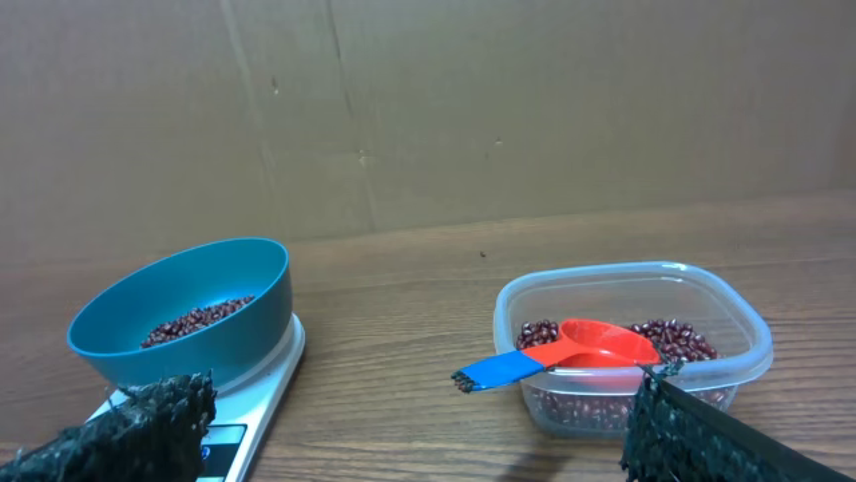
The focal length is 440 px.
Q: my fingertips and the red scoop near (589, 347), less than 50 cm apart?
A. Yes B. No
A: A. Yes
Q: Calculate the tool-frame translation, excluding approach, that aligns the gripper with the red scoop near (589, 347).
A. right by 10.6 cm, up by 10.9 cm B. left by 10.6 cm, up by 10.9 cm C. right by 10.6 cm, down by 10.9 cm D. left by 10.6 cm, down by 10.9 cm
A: C. right by 10.6 cm, down by 10.9 cm
